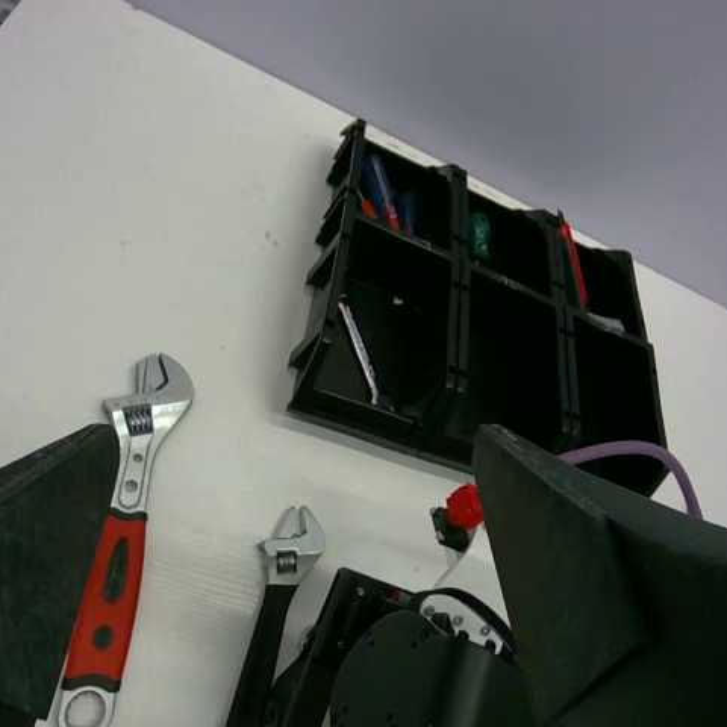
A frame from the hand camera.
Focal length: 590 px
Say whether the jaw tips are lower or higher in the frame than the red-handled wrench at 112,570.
higher

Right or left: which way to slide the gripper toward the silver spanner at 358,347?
right

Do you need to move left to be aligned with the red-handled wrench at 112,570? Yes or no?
yes

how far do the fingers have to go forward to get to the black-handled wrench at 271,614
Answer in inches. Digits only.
1.8

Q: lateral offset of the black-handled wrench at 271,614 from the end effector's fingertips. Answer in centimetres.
left 2.6

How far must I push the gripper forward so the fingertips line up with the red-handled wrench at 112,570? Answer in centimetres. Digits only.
5.6

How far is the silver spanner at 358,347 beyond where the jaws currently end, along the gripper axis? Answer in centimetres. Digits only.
27.8

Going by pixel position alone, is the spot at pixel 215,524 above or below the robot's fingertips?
below

